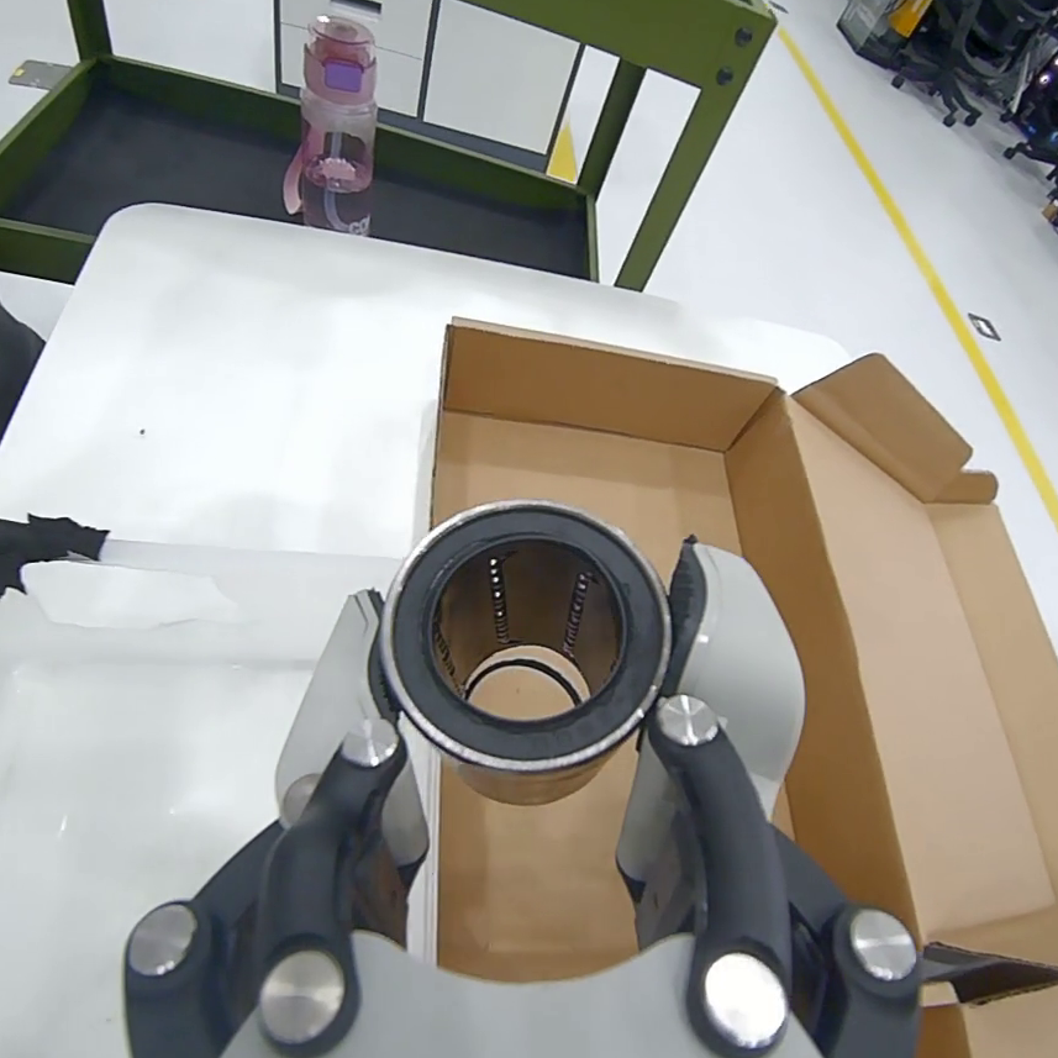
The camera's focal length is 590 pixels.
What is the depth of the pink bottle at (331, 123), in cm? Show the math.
True size: about 7.3 cm
Edge pixels: (303, 122), (375, 127)
Size in the image = sqrt((375 - 303)^2 + (127 - 122)^2) = 72 px
Depth = focal length * true size / size in the image = 590 * 7.3 / 72 = 59.8 cm
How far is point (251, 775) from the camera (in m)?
0.271
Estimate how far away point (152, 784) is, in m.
0.260
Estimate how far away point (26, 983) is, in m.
0.219
